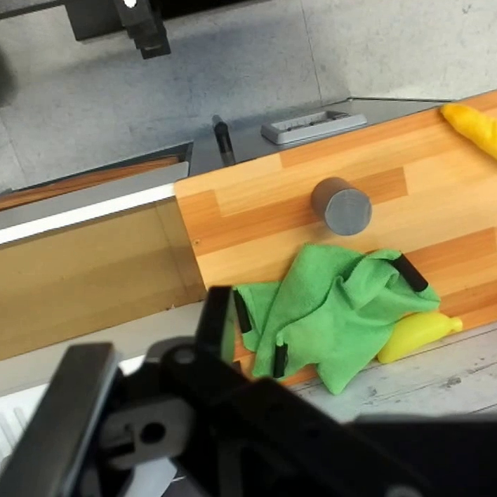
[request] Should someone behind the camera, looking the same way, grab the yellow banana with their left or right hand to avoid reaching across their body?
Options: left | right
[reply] right
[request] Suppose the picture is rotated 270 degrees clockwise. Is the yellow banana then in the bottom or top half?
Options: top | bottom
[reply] top
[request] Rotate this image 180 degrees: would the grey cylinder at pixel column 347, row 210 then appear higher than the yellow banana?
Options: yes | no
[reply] no
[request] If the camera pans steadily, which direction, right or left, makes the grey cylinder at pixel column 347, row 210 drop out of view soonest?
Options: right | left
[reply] left
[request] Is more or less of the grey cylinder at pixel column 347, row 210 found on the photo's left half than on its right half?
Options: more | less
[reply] less
